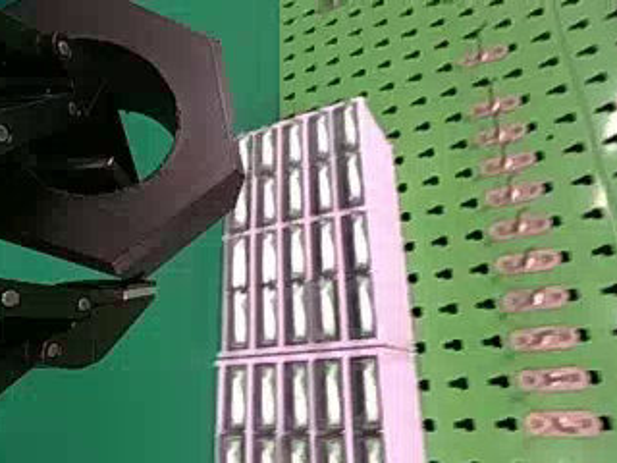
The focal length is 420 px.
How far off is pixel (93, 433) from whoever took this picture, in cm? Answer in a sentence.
From where the picture was taken, pixel (93, 433) is about 37.8 centimeters away.

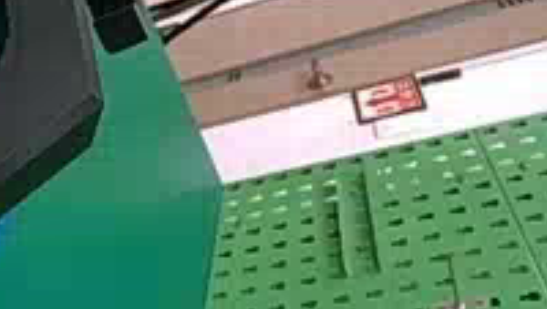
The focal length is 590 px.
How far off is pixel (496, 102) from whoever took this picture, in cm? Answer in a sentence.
From where the picture was taken, pixel (496, 102) is about 139.5 centimeters away.

